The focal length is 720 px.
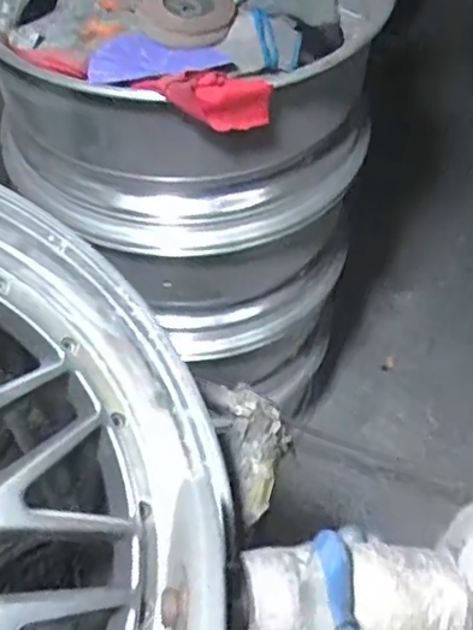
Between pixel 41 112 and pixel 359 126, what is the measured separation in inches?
14.72

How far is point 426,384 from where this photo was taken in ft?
4.630

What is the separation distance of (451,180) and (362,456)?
2.204 ft

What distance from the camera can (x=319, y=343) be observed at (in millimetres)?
1263

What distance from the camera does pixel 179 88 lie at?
663 mm

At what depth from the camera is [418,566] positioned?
0.454 meters

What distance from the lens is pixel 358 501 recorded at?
1297mm

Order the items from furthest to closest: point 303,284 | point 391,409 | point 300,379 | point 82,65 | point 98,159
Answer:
point 391,409 → point 300,379 → point 303,284 → point 98,159 → point 82,65

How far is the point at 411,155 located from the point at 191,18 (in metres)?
0.980

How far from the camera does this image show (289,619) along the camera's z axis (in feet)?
1.395

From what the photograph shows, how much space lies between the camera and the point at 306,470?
4.251ft

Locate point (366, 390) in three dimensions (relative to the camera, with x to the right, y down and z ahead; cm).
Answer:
(24.8, 14.3, 138.2)

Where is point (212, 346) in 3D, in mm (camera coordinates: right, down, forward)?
(-34, 44, 1009)

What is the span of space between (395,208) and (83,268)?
1.197 metres

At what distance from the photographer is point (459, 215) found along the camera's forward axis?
5.254ft

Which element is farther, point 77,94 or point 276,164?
point 276,164

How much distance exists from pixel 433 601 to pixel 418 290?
1.137 m

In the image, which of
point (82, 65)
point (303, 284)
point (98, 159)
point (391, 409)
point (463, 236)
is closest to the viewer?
point (82, 65)

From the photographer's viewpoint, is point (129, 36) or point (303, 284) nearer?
point (129, 36)

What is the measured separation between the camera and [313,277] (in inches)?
43.84

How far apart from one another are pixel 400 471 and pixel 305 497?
0.652 feet

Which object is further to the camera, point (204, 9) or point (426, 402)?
point (426, 402)

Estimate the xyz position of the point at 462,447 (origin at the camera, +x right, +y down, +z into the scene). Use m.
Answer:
(0.422, 0.247, 1.356)
